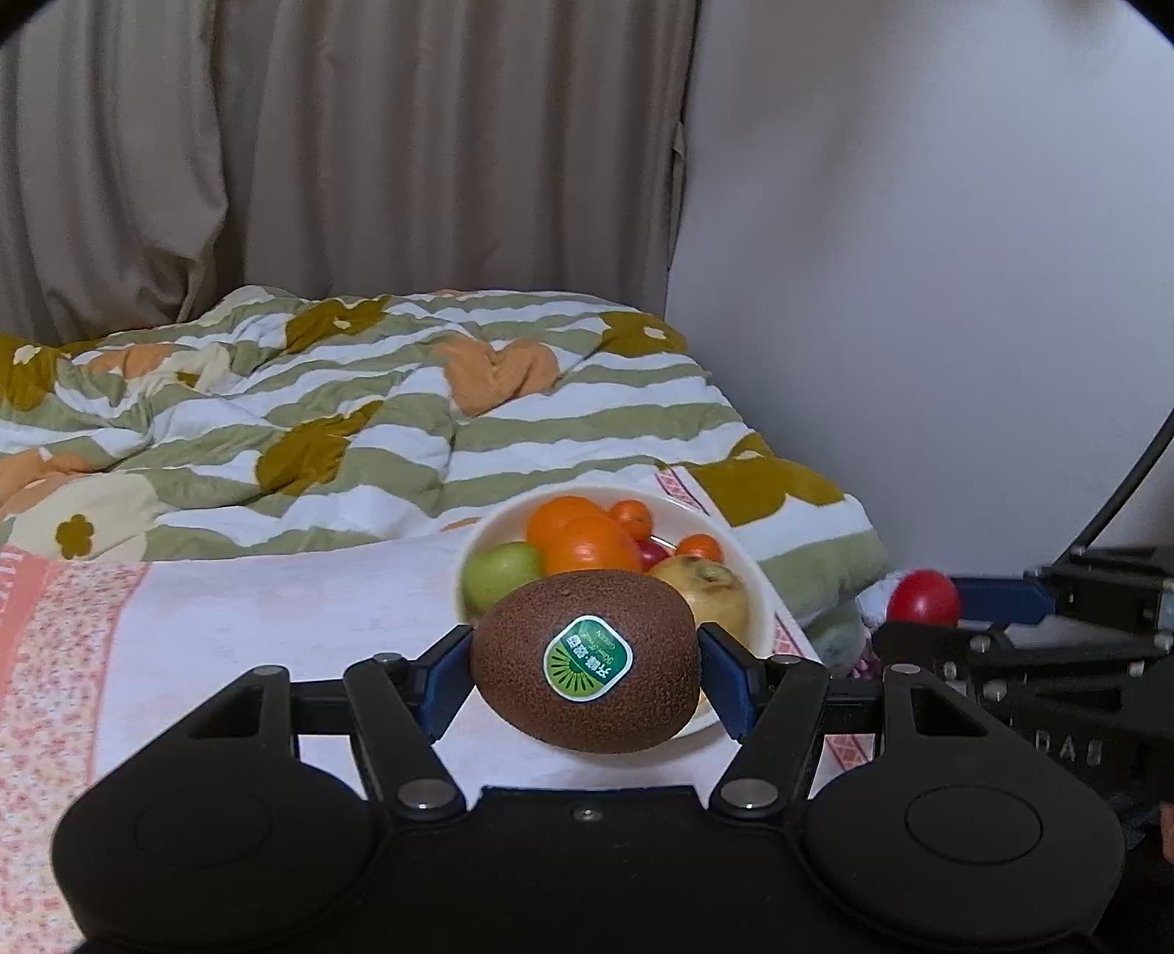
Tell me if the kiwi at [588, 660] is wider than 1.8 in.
yep

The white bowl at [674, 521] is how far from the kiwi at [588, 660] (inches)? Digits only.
10.7

